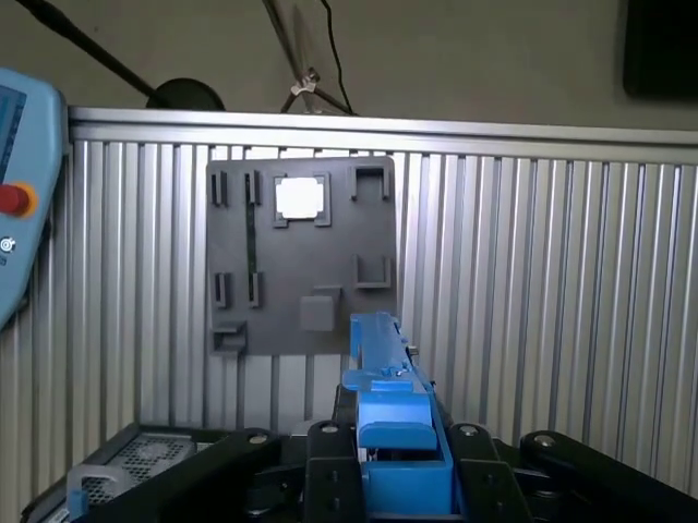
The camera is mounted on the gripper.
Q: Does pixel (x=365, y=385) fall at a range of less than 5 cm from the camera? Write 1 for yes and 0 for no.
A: 0
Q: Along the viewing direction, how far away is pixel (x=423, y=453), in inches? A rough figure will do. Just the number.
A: 4
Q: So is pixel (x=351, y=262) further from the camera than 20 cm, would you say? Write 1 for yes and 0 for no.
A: 1
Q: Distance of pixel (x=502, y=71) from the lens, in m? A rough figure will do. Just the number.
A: 1.26
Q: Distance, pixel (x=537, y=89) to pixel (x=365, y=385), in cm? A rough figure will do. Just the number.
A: 138
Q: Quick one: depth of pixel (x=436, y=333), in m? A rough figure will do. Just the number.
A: 0.48
